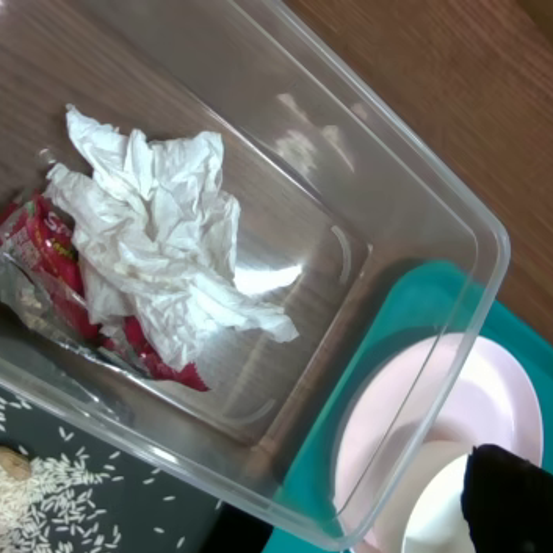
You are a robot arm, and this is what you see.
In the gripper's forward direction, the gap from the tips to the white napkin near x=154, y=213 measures 18.5 cm.
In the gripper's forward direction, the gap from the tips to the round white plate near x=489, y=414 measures 24.0 cm.
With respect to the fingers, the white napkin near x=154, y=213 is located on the left.
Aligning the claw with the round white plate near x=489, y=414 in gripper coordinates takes 20.8 cm right and 19.2 cm down.
